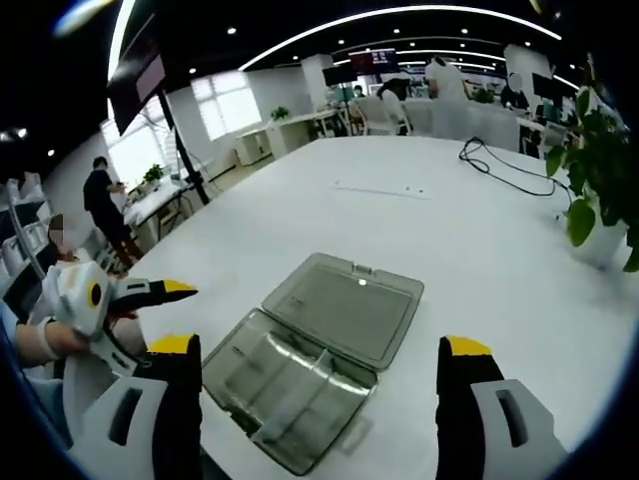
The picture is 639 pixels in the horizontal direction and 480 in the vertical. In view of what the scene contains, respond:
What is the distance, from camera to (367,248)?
336 millimetres

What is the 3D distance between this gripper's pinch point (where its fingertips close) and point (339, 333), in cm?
8.6

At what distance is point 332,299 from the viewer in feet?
0.80

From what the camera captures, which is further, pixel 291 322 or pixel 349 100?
pixel 349 100

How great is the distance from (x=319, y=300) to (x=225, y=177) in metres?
4.63

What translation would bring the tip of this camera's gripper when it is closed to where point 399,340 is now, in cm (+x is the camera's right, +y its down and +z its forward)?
(7.1, 2.8, 4.9)

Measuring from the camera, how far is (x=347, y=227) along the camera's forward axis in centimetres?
39.4

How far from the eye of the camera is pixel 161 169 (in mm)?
2346

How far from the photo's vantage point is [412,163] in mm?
577

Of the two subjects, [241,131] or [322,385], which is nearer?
[322,385]

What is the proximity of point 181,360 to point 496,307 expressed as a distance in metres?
0.31

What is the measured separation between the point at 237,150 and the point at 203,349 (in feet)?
16.00

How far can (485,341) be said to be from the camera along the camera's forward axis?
6.49 inches

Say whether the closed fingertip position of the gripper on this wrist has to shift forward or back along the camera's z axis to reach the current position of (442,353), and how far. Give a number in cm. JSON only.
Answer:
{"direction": "back", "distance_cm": 4.1}

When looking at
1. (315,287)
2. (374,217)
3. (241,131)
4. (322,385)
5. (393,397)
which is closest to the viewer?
(393,397)

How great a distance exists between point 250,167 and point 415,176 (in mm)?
4243

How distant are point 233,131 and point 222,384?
17.418 ft

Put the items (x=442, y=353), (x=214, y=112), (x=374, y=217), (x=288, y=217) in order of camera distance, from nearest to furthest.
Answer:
(x=442, y=353)
(x=374, y=217)
(x=288, y=217)
(x=214, y=112)

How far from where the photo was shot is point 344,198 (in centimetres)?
48.6

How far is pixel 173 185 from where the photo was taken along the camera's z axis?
31.56 inches

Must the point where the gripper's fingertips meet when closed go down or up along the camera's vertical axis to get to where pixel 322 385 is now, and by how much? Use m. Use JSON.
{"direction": "down", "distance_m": 0.085}

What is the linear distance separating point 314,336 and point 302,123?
13.519 ft

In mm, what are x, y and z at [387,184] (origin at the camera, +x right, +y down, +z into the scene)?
(169, -150, 495)

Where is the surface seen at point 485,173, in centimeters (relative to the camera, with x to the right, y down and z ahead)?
(47.7, -20.5, 44.5)

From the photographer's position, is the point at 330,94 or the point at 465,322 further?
the point at 330,94

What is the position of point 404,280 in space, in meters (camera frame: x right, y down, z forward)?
(0.099, 0.042, 0.232)

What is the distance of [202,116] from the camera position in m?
3.55
